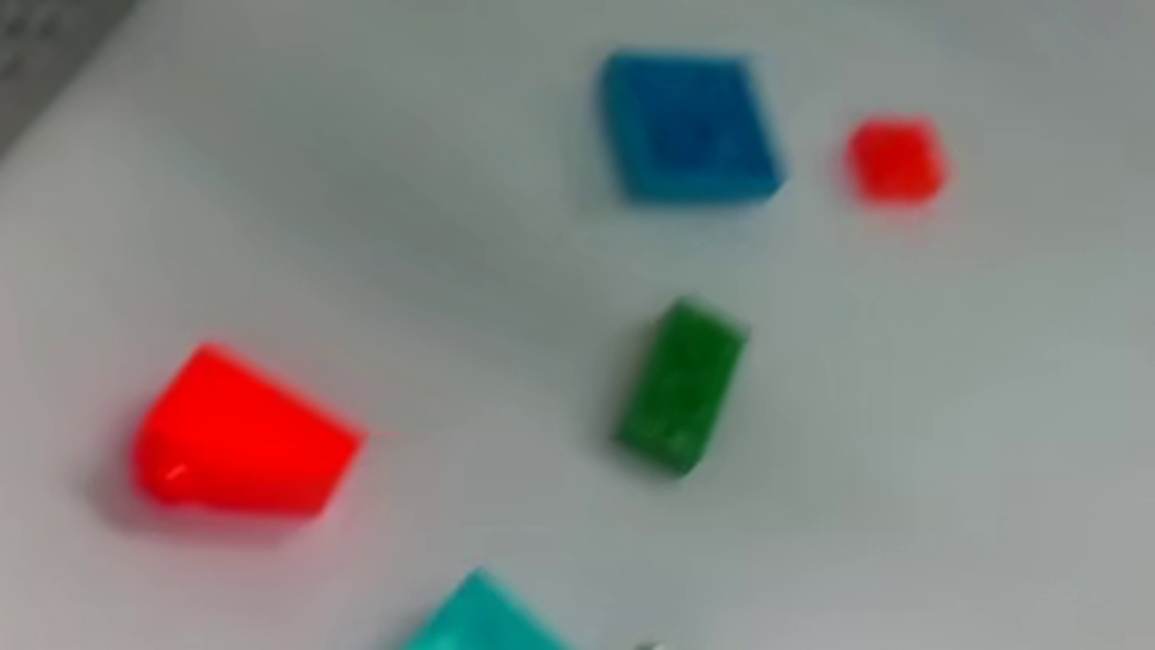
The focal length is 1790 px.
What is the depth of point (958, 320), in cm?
37.2
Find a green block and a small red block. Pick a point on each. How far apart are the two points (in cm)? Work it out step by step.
Green block: at (680, 394), depth ~ 32.8 cm
Small red block: at (225, 444), depth ~ 28.8 cm
Offset across the image ~ 7.6 cm
Depth offset = 32.8 - 28.8 = 4.0 cm
Straight-line distance = sqrt(offset across the image**2 + depth offset**2) = sqrt(7.6**2 + 4.0**2) = 8.6 cm
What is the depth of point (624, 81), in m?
0.367
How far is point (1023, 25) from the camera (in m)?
0.432
